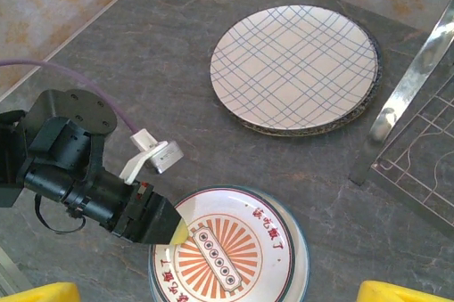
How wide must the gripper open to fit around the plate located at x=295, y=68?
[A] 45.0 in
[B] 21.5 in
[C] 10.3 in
[C]
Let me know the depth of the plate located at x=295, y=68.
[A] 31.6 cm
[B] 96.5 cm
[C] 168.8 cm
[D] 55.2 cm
[D]
